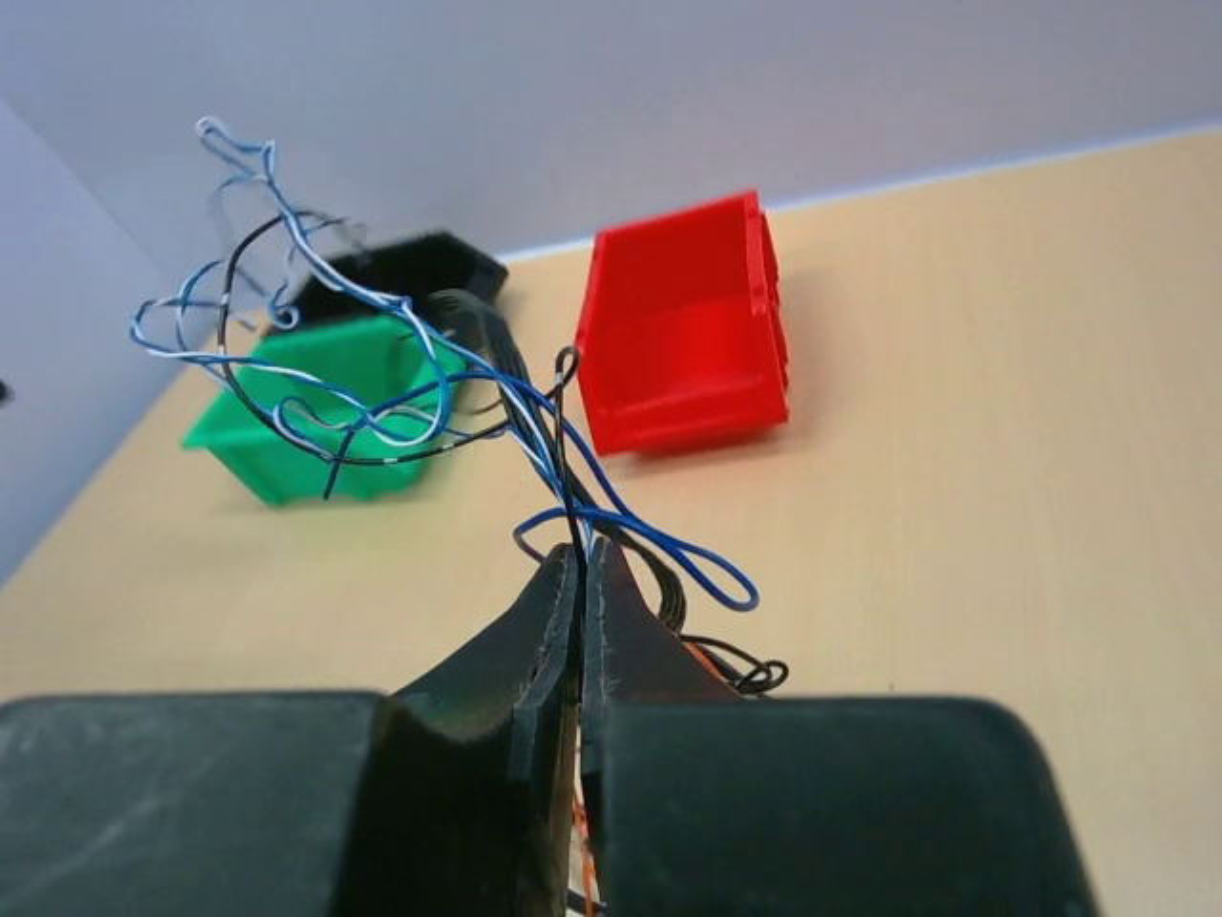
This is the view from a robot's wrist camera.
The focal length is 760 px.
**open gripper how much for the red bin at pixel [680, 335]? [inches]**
4.7

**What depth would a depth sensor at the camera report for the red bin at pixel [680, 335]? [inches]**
22.1

